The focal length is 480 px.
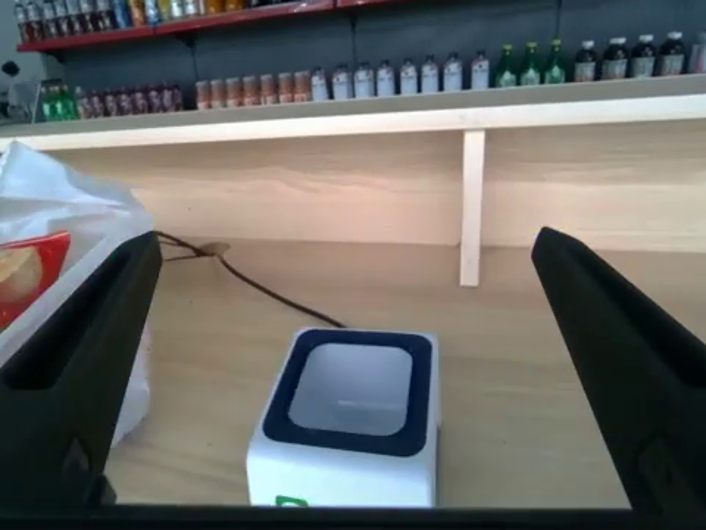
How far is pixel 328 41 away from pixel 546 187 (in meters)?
1.767

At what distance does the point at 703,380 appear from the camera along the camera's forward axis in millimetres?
83

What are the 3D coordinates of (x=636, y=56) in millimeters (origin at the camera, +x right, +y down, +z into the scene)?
(935, -691, 1656)

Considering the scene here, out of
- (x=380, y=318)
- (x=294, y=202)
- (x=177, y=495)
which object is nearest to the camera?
(x=177, y=495)

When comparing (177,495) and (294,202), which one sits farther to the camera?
(294,202)

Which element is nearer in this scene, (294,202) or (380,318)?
(380,318)

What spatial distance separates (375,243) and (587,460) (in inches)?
13.47

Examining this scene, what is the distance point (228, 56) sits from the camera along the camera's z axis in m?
2.087

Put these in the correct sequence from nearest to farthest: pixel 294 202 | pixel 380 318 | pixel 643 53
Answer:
pixel 380 318 → pixel 294 202 → pixel 643 53

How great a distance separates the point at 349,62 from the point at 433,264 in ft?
5.762

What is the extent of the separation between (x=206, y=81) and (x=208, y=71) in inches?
7.03

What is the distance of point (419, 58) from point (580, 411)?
1927 mm

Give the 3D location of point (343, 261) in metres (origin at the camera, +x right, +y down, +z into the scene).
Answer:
(-0.011, -0.004, 0.538)

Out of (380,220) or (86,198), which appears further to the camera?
(380,220)

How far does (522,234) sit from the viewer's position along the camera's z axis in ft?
1.732

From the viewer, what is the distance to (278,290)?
18.99 inches

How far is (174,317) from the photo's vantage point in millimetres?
454

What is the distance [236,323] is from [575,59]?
1.790m

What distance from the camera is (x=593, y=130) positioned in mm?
465

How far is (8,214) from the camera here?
363 mm

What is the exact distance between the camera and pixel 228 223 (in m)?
0.628

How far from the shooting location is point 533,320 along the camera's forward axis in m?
0.403

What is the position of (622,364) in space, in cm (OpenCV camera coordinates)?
(4.8, 1.8, 9.0)
